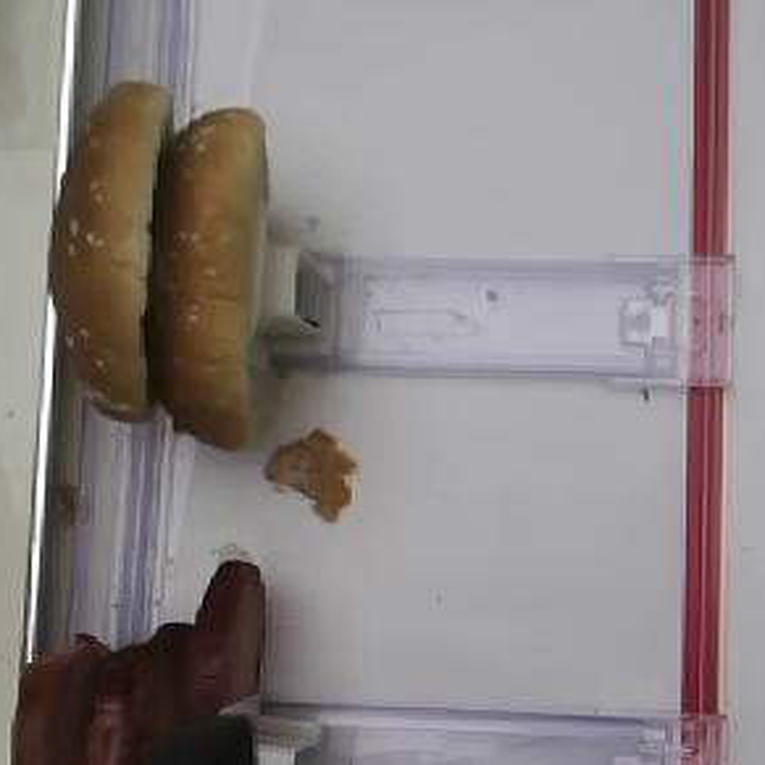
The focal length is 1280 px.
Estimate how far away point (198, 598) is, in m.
0.372
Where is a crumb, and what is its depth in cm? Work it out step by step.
Location: (311, 466)
Endpoints: (284, 447), (351, 493)
Size in pixels = sqrt((351 - 284)^2 + (493 - 447)^2) = 81 px
Real size ≈ 2.4 cm
Depth = focal length * real size / size in pixels = 1280 * 2.4 / 81 = 37.9 cm
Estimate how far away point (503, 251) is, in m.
0.379
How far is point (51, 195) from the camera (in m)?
0.388
